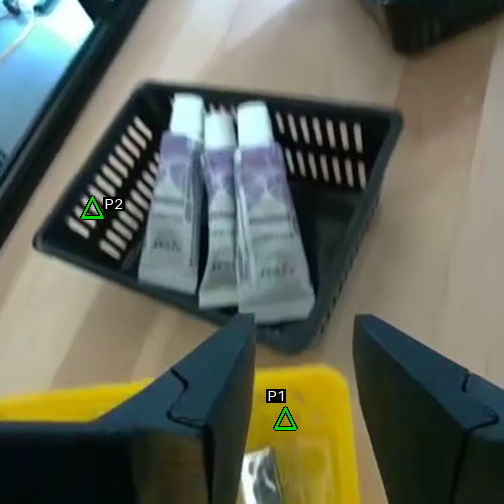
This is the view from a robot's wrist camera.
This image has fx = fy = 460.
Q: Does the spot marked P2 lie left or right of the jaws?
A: Horizontally, the spot marked P2 is offset from the gripper to the left.
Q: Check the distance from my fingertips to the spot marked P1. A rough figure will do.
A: The distance separating the spot marked P1 from the fingertips is 3 inches.
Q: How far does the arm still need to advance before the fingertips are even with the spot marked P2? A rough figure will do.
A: To be level with the spot marked P2, the gripper must still advance 6 inches.
